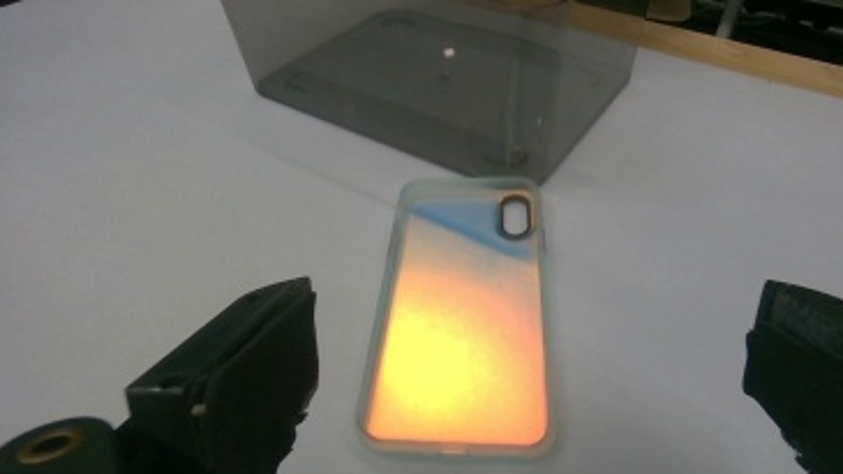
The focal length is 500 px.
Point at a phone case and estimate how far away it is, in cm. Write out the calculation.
Pixel: (463, 347)
Opposite edges: (379, 316), (541, 316)
Apparent size = 541 - 379 = 162 px
Physical size ≈ 7.2 cm
Depth = focal length * physical size / apparent size = 500 * 7.2 / 162 = 22.2 cm
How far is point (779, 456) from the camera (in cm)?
18.3
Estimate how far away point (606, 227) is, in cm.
25.9
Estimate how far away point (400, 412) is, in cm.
19.4
